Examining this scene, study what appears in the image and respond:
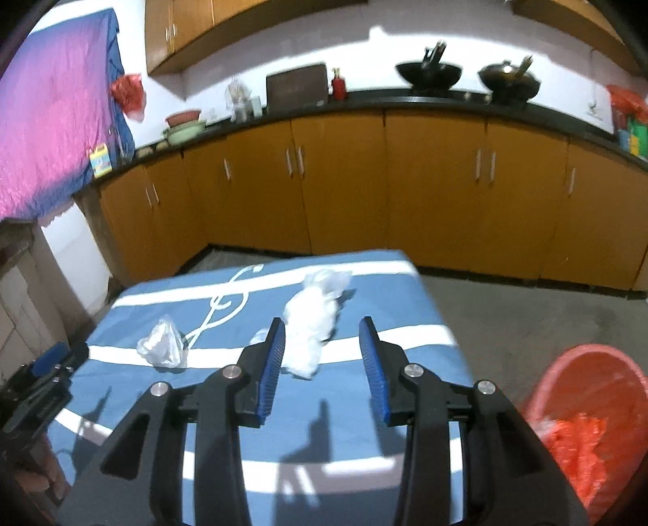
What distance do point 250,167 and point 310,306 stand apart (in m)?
1.042

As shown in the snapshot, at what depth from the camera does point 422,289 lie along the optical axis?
12.53 inches

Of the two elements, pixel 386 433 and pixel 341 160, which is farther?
pixel 341 160

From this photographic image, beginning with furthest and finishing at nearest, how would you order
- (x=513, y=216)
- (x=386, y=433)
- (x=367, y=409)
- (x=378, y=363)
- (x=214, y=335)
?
(x=513, y=216)
(x=214, y=335)
(x=367, y=409)
(x=386, y=433)
(x=378, y=363)

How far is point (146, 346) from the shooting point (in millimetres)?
213

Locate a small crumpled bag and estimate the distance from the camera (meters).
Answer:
(161, 347), 0.225 meters

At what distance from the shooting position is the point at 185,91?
5.010 feet

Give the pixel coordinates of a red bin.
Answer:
[583, 409]

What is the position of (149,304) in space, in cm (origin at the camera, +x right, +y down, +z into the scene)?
(-30.2, 6.9, 35.4)

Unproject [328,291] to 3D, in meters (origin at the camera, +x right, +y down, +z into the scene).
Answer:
(0.006, 0.029, 0.273)

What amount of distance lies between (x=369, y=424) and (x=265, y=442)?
9.0 cm

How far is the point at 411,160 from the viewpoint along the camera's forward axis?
825 millimetres

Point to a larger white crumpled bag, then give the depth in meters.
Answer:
[312, 323], 0.245 meters

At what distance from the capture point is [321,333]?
0.248 m

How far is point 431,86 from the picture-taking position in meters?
0.802

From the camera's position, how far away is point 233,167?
1.132 meters

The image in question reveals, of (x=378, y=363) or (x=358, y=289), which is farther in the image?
(x=358, y=289)

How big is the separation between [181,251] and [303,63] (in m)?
1.400

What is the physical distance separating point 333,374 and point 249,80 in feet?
6.143

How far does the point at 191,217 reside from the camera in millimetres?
1367
